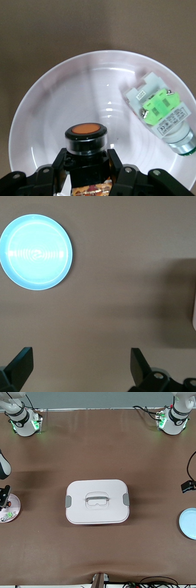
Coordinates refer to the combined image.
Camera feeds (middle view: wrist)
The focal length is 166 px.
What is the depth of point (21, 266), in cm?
43.3
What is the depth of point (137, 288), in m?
0.449
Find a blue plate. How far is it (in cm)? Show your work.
Pixel: (35, 251)
Edges: (35, 214), (35, 289)
Size in pixels = 289 - 214 = 75 px
Physical size ≈ 18.5 cm
Distance = focal length × physical size / size in pixels = 166 × 18.5 / 75 = 40.9 cm
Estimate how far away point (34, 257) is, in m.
0.429
